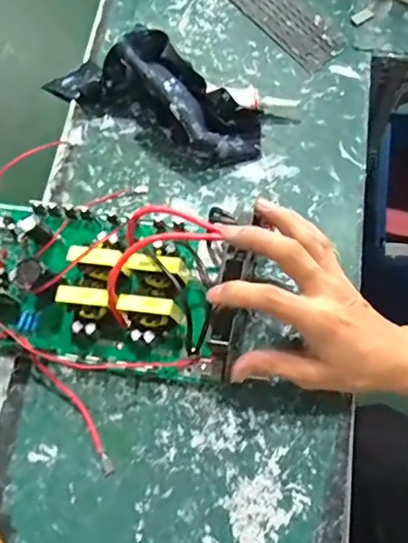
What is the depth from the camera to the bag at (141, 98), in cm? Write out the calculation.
Edges: (87, 62), (256, 160)
True size across the view ≈ 17.8 cm
Size in the image = √((256 − 87)² + (160 − 62)²) = 195 px
Focal length ≈ 490 px
Depth = focal length × true size / size in the image = 490 × 17.8 / 195 = 44.7 cm
